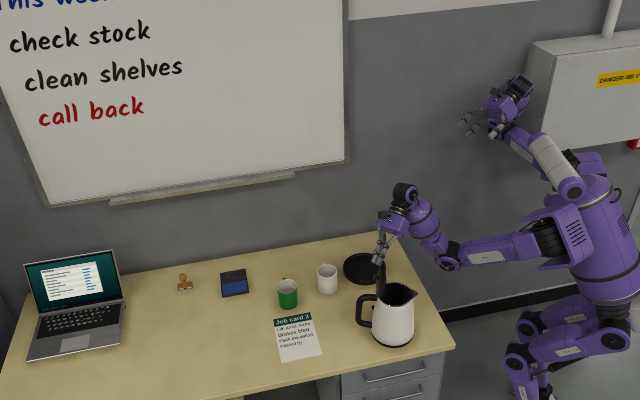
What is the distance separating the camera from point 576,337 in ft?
6.235

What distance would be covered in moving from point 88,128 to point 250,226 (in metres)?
0.757

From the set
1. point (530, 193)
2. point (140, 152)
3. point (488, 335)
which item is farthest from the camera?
point (488, 335)

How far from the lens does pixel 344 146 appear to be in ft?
6.857

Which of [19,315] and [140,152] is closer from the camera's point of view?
[140,152]

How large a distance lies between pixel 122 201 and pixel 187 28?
2.300 ft

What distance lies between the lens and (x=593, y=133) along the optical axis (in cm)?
213.0

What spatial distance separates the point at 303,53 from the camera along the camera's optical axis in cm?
183.9

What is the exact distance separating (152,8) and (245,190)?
78.0 cm

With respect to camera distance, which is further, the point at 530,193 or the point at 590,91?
the point at 530,193

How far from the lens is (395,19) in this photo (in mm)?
1856

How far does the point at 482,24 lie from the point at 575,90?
44.8cm

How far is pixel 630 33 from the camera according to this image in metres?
2.067

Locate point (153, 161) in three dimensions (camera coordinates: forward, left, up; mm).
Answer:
(1942, 632, 146)

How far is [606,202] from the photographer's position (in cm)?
165.3

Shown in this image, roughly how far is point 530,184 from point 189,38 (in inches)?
66.61

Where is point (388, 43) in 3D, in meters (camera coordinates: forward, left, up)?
(1.901, -0.254, 0.581)

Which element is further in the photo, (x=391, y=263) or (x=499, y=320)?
(x=499, y=320)

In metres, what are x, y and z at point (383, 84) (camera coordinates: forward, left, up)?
(1.990, -0.247, 0.449)

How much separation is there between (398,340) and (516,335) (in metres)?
1.296

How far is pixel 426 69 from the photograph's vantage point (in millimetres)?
1995

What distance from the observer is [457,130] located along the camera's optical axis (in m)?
2.188

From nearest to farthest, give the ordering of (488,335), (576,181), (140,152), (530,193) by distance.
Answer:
(576,181) < (140,152) < (530,193) < (488,335)
